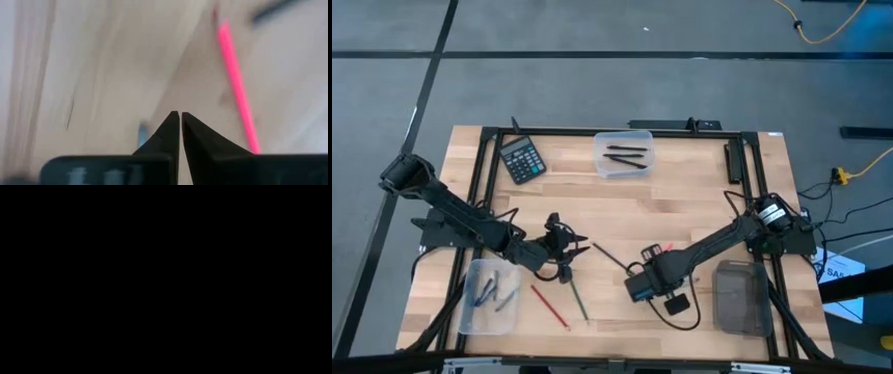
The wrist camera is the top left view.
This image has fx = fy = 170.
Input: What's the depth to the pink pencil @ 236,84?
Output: 135 mm
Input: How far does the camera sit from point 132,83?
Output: 133 mm
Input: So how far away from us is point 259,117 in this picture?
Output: 149 mm
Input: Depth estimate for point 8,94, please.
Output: 134 mm
